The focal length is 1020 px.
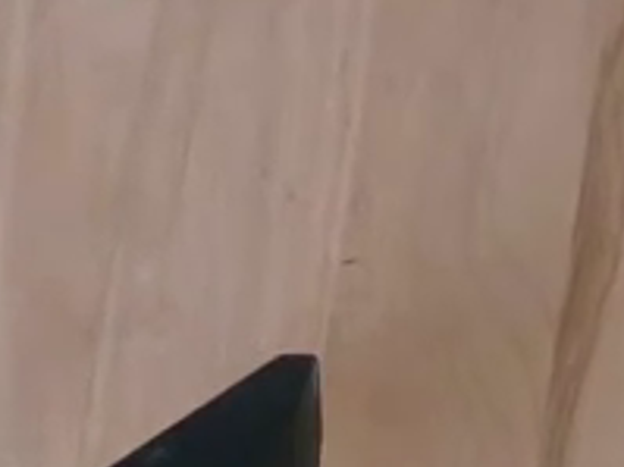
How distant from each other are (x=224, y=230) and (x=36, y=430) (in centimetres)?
5.6

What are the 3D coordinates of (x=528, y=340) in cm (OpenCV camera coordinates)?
(4.4, 2.2, 20.3)

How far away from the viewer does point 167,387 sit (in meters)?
0.211

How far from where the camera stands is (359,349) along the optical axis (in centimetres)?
20.7

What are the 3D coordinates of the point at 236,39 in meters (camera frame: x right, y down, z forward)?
(-0.015, -0.040, 0.213)

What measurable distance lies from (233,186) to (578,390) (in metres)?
0.082

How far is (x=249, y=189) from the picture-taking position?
0.693ft

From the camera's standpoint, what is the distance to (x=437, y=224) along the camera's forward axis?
20.6cm

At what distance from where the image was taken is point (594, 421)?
0.201 metres

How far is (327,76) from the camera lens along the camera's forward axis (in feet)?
0.691

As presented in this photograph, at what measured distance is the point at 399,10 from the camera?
20.9 cm

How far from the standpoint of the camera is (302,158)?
21.0 cm

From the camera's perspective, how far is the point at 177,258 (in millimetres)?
212

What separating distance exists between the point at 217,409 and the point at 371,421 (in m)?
0.119

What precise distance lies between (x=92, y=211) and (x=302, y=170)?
44 millimetres

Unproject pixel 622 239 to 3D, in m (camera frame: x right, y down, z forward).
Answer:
(0.063, 0.001, 0.202)

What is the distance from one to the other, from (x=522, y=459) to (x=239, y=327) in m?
0.063
